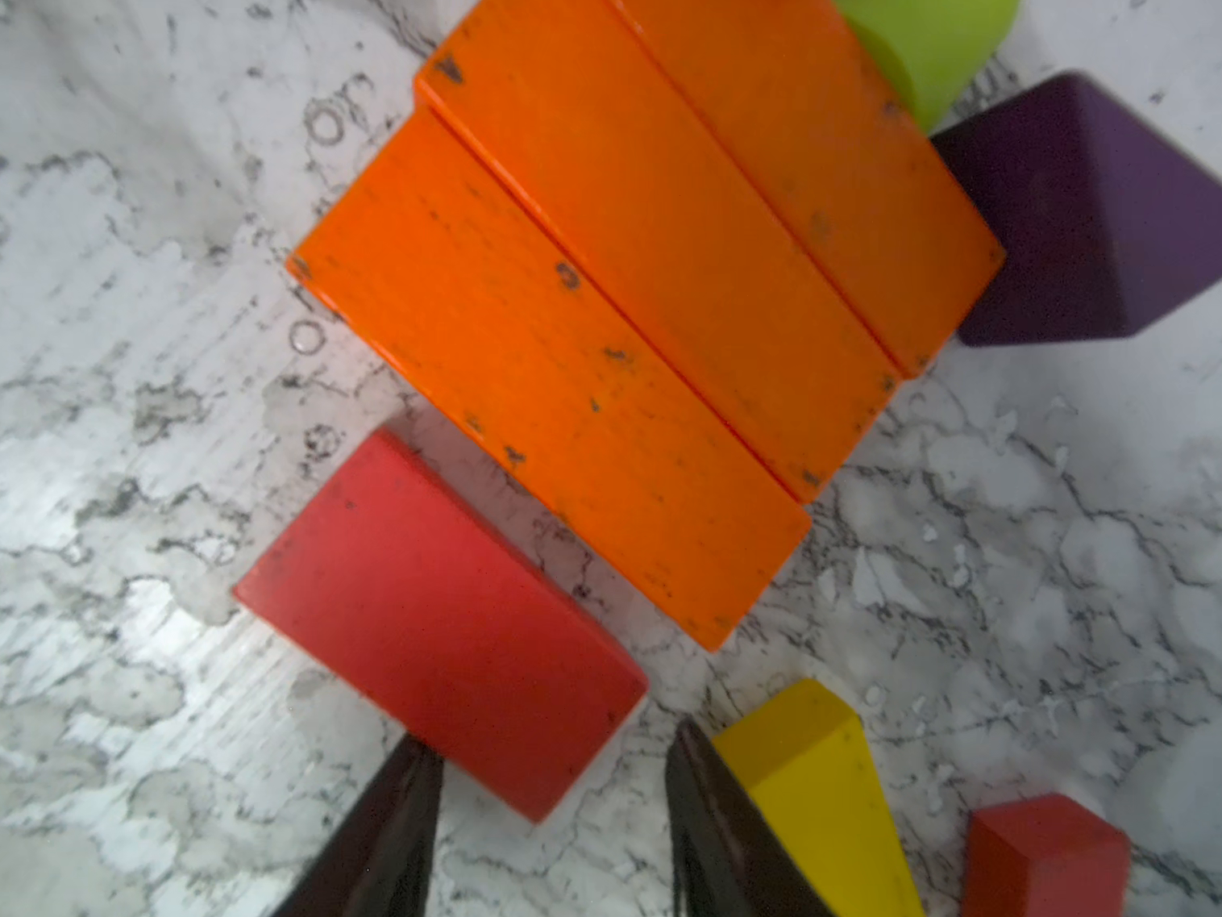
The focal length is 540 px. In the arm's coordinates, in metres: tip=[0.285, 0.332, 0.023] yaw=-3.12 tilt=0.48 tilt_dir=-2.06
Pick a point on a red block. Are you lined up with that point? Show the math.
Red block: at (1046, 877)
Where the gripper would land: (562, 763)
Error right in the image ≈ 0.110 m
Error up in the image ≈ -0.037 m
Image right, in the arm's axes = (cos(yaw), sin(yaw)) = (cos(-3.12), sin(-3.12)) = (-1.000, -0.022)
Image up, in the arm's axes = (-sin(yaw), cos(yaw)) = (0.022, -1.000)
Move = error right × image right + error up × image up = 0.110 × (-1.000, -0.022) + (-0.037) × (0.022, -1.000) = (-0.111, 0.035) m
Target = tip + move = (0.285, 0.332) + (-0.111, 0.035) = (0.174, 0.367) m
Distance to move = √((-0.111)² + 0.035²) = 0.116 m
Lined up (within 0.02 m)? 0.116 ≥ 0.02, so no
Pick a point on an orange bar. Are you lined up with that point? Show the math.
Orange bar: at (541, 81)
Where the gripper would land: (562, 763)
Error right in the image ≈ -0.006 m
Error up in the image ≈ 0.100 m
Image right, in the arm's axes = (cos(yaw), sin(yaw)) = (cos(-3.12), sin(-3.12)) = (-1.000, -0.022)
Image up, in the arm's axes = (-sin(yaw), cos(yaw)) = (0.022, -1.000)
Move = error right × image right + error up × image up = -0.006 × (-1.000, -0.022) + 0.100 × (0.022, -1.000) = (0.008, -0.100) m
Target = tip + move = (0.285, 0.332) + (0.008, -0.100) = (0.293, 0.232) m
Distance to move = √(0.008² + (-0.100)²) = 0.100 m
Lined up (within 0.02 m)? 0.100 ≥ 0.02, so no
